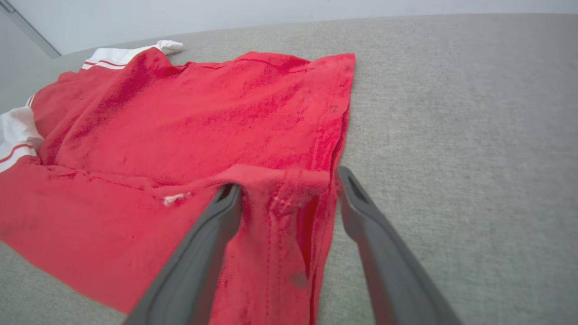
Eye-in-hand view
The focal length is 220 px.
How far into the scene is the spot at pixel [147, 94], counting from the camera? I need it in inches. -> 9.6 inches
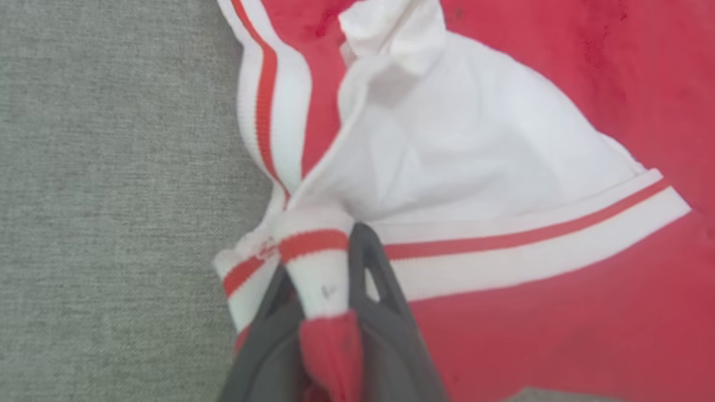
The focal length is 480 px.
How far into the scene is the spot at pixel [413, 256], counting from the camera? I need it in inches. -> 5.2 inches
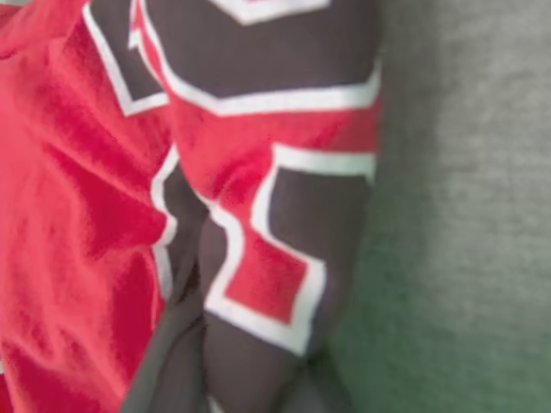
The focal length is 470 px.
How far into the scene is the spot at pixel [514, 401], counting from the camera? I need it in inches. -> 2.9 inches
